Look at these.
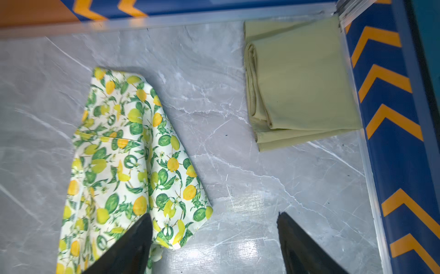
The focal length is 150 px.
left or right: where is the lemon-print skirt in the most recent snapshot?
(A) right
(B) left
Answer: (B) left
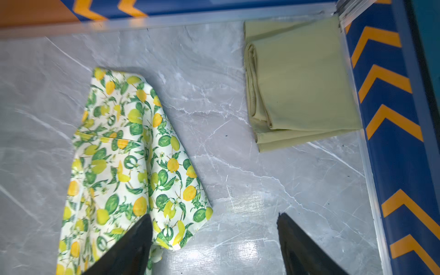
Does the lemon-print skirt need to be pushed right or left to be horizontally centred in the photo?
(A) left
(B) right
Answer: (B) right
